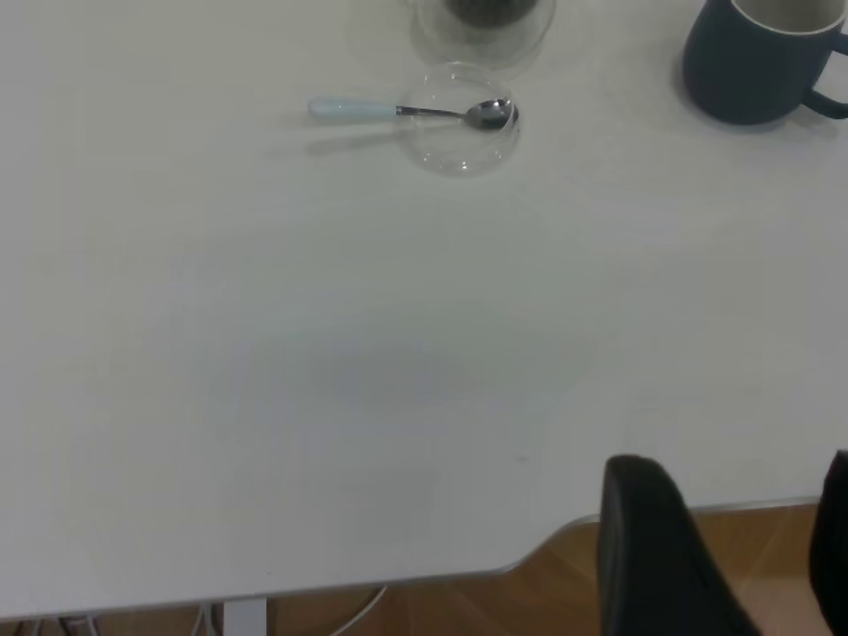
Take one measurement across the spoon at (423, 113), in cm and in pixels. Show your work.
Actual size ~ 14.3 cm
Edges: (309, 112), (510, 115)
Size in the image = sqrt((510 - 309)**2 + (115 - 112)**2) = 201 px
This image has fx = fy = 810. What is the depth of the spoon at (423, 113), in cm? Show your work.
Depth = focal length * actual size / size in the image = 810 * 14.3 / 201 = 57.6 cm
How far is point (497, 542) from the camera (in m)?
0.461
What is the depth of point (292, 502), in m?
0.467
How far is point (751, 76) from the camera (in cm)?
53.6
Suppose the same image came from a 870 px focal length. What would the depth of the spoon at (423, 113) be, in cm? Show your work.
Depth = focal length * actual size / size in the image = 870 * 14.3 / 201 = 61.9 cm
